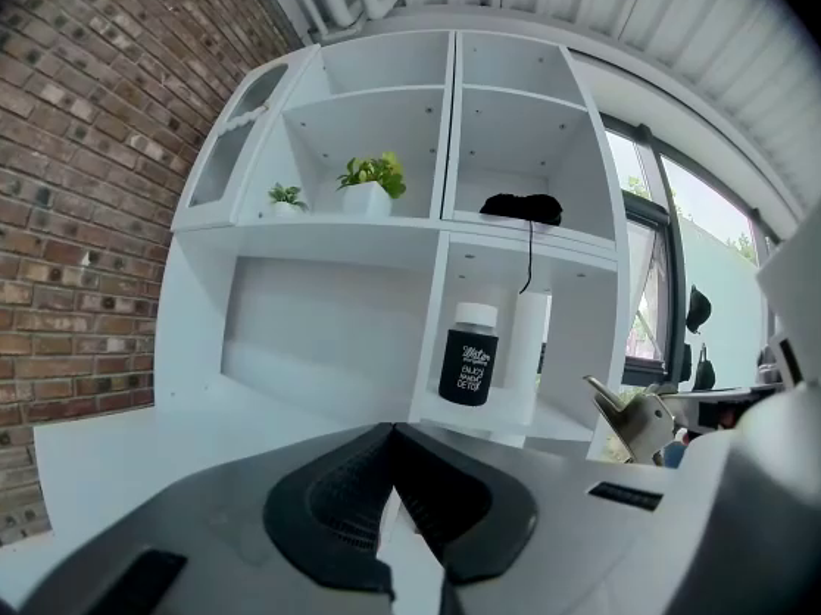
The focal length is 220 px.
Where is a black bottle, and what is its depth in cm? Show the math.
Location: (468, 355)
Endpoints: (446, 349), (495, 358)
Apparent size = sqrt((495 - 446)**2 + (358 - 349)**2) = 50 px
Physical size ~ 7.5 cm
Depth = focal length * physical size / apparent size = 220 * 7.5 / 50 = 33.0 cm
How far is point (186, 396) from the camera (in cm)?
53.3
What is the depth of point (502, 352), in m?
0.539
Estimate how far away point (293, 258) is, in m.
0.604
